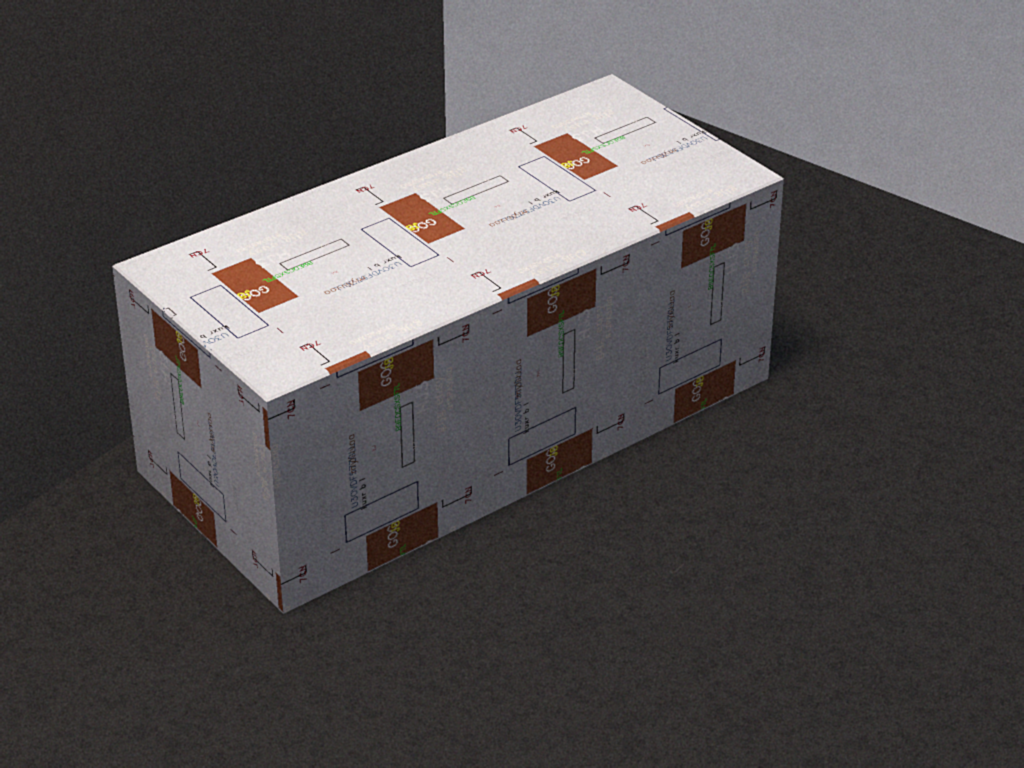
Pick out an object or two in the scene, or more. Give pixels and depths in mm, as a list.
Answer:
- box (446, 332): 811 mm

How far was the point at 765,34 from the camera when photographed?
110.08 inches

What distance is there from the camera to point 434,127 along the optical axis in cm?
123.4

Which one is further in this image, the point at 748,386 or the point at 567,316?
the point at 748,386

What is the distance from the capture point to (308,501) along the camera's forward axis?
0.809 meters

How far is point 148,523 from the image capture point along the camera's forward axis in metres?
0.870

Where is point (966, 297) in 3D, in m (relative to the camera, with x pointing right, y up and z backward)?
(0.191, 0.036, -0.989)

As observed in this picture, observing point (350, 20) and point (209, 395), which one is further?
point (350, 20)

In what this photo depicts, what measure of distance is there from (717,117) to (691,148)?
1755mm

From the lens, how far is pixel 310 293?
2.701 ft

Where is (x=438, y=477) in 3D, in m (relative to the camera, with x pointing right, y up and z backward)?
(-0.026, -0.034, -0.845)

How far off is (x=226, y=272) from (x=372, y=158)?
1.231 feet

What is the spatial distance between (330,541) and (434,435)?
52mm

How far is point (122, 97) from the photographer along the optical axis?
1.036m

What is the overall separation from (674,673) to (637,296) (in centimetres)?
14.5

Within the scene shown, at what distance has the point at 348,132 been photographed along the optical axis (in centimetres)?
117.6

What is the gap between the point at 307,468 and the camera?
0.801 meters
